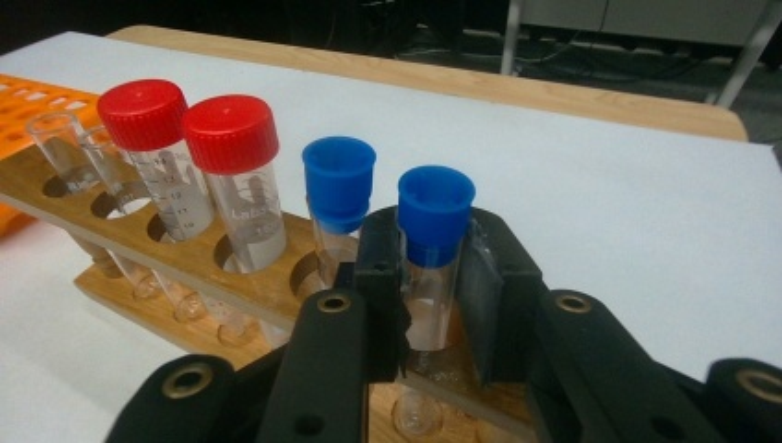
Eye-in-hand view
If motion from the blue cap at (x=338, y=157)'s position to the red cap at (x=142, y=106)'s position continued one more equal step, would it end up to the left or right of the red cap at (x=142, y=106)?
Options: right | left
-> left
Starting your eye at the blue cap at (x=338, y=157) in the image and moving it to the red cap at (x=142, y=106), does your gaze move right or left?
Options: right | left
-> left
